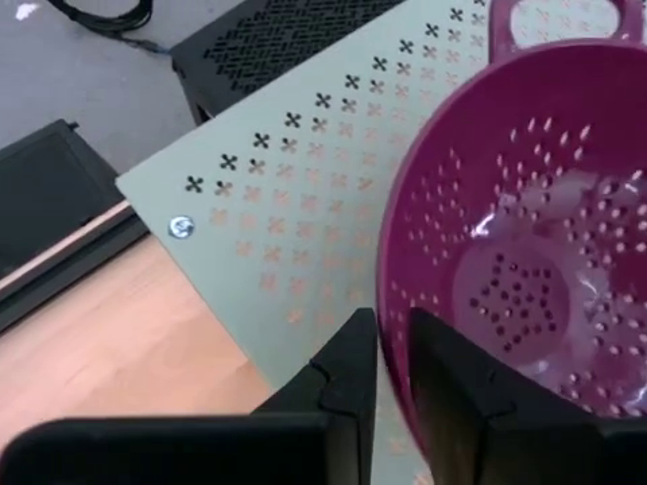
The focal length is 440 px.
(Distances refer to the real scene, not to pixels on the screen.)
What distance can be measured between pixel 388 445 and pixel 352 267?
6.9cm

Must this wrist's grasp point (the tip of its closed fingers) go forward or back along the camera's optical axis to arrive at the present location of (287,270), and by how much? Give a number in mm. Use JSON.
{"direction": "forward", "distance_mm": 59}

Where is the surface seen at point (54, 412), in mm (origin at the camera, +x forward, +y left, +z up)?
(286, 172, -109)

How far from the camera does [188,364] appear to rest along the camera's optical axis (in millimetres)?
301

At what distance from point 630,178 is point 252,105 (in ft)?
0.470

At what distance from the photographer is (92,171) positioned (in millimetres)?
650

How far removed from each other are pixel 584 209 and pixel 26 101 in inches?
52.75

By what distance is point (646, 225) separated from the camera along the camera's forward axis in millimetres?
150

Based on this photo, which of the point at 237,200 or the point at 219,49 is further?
the point at 219,49

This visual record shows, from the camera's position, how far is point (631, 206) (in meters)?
0.150

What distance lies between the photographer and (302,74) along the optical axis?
7.18 inches

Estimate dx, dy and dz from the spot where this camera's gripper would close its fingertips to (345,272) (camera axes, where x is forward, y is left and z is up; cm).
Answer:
(6.2, 0.8, 0.8)

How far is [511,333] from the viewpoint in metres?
0.148

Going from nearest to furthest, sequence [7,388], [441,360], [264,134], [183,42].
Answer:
[441,360], [264,134], [7,388], [183,42]

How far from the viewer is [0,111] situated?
1127 millimetres

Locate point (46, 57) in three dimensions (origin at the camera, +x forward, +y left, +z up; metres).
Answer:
(1.160, 0.712, 0.478)

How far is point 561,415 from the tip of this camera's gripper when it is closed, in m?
0.055

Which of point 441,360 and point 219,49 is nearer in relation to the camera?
point 441,360

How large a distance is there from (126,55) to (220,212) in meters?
1.226

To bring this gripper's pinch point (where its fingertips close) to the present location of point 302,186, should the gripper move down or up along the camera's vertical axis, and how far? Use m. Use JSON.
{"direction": "up", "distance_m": 0.042}

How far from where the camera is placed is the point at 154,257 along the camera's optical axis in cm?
30.8

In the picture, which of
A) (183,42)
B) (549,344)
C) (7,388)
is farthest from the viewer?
(183,42)

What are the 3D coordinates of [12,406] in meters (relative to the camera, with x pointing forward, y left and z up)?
(0.284, 0.196, -0.104)

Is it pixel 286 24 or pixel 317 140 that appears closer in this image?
pixel 317 140

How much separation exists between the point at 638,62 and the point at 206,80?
1.780ft

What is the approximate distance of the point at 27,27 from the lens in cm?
116.8

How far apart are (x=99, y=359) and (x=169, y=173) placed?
18.6 cm
